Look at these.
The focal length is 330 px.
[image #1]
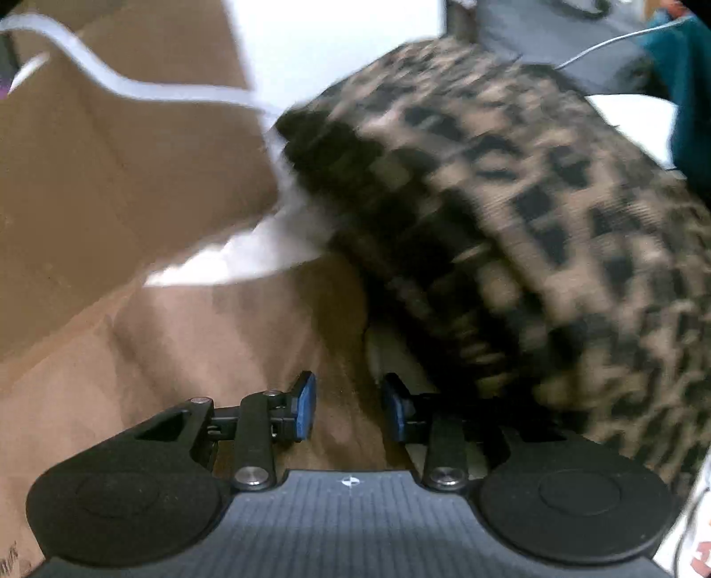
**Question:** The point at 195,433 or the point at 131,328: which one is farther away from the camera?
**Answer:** The point at 131,328, I'd say.

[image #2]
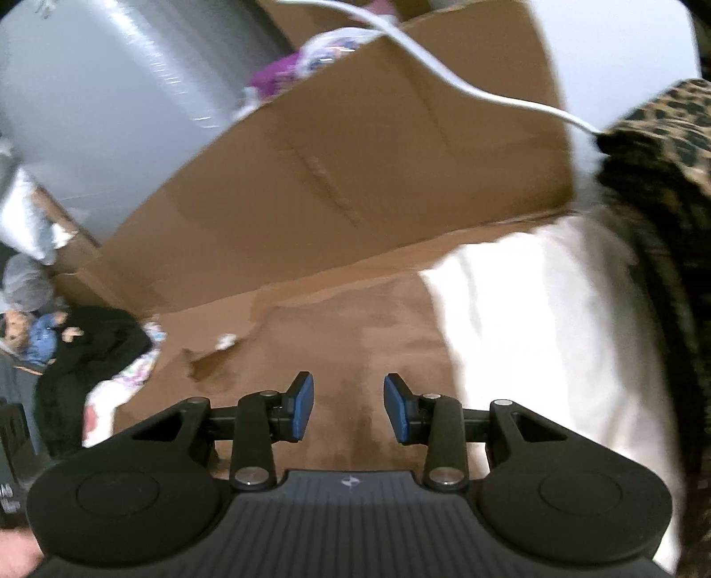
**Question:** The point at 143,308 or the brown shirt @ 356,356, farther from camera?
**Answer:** It would be the point at 143,308.

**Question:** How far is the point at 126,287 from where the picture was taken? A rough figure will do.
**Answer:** It's 61 cm away.

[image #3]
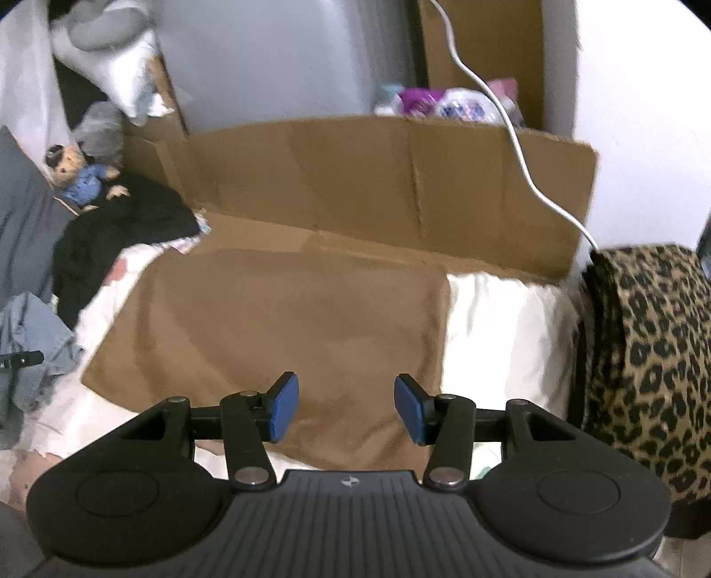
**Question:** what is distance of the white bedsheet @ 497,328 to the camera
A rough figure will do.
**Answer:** Maybe 37 cm.

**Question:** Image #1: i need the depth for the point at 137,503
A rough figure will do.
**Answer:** Around 4 cm.

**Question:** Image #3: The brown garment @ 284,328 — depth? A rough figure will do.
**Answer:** It's about 43 cm away.

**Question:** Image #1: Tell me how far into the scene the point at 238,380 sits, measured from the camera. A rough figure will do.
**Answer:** Depth: 16 cm.

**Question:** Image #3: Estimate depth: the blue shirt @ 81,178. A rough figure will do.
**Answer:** It's about 63 cm away.

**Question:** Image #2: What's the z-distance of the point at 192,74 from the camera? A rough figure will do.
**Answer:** Roughly 32 cm.

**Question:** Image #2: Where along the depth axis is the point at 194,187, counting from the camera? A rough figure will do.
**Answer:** It's 36 cm away.

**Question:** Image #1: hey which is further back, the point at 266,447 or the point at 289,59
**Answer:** That's the point at 289,59.

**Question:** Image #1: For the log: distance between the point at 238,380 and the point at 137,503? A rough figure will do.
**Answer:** My estimate is 13 cm.

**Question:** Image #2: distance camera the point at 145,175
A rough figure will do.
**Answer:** It's roughly 40 cm from the lens.

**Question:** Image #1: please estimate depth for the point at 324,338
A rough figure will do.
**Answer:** Maybe 18 cm.

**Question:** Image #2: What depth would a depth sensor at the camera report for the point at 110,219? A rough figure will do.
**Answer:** Depth: 49 cm.

